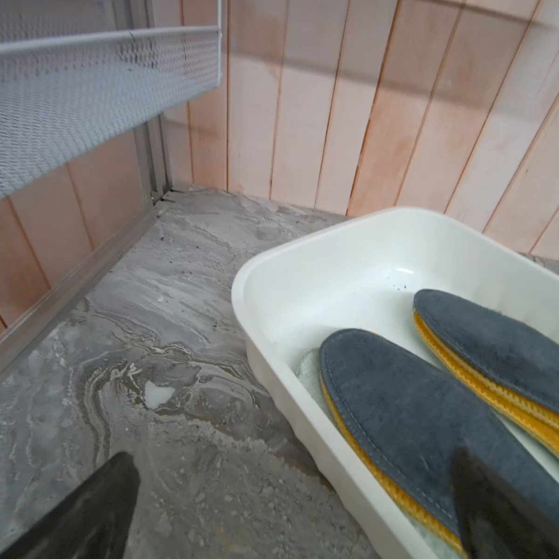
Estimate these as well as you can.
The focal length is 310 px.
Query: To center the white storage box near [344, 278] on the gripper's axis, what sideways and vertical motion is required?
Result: right by 1.8 inches, down by 1.3 inches
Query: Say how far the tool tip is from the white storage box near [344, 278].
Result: 7.9 inches
